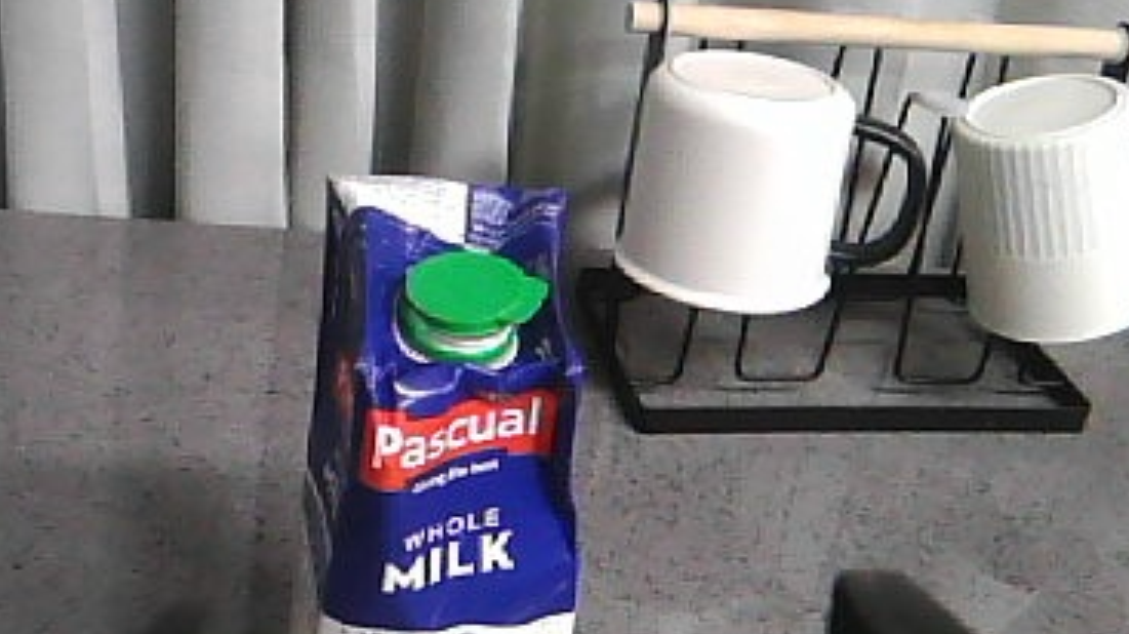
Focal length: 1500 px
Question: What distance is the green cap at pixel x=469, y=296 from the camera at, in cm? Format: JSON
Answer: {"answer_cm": 37.0}

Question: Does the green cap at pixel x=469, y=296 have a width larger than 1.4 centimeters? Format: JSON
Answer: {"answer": true}

